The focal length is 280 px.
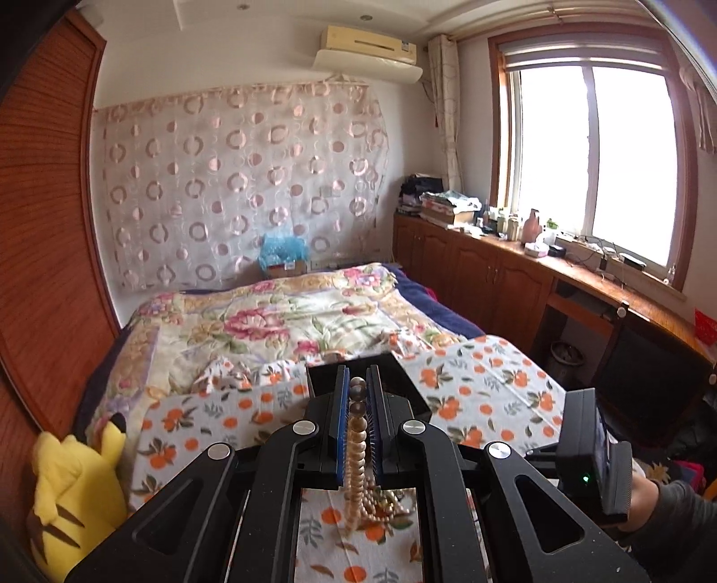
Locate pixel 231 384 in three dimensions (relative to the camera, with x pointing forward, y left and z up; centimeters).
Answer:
(67.4, 34.5, -21.6)

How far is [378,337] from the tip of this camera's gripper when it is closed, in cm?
90.9

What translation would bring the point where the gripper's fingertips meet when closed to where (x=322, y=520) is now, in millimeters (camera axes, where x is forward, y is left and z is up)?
(95, 37, -194)

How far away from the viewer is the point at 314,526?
21.8cm

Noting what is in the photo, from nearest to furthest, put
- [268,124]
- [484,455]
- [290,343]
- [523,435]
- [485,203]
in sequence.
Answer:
[484,455]
[523,435]
[290,343]
[268,124]
[485,203]

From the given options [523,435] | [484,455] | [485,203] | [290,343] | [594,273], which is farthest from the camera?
[485,203]

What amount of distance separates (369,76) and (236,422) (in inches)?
97.64

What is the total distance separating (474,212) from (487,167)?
40.6 cm

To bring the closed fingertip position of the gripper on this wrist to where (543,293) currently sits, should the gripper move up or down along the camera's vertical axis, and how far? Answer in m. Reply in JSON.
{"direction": "up", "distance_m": 0.092}

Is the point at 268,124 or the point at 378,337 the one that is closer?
the point at 378,337

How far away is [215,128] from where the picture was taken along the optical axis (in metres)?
1.465

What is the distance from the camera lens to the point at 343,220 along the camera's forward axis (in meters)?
2.160

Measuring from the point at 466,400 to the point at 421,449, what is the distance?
36.5cm

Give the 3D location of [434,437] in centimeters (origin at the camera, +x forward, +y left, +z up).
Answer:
(7.3, -2.2, -3.9)

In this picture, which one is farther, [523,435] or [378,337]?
[378,337]

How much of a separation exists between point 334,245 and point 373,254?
1.244ft

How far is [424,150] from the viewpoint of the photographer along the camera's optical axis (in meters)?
2.178

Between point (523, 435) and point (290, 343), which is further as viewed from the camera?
point (290, 343)

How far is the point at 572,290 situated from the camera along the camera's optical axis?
43.62 inches

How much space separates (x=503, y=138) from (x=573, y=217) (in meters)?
0.780

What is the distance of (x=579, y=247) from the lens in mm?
1222

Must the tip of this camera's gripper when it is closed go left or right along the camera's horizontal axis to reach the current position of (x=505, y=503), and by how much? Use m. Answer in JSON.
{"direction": "right", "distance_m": 0.035}

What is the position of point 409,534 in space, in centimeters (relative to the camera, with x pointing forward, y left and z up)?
(21.0, -5.4, -23.9)

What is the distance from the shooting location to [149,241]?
62.32 inches

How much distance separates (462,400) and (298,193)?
1969 millimetres

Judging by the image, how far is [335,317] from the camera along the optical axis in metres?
1.170

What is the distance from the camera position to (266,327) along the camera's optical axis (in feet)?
3.571
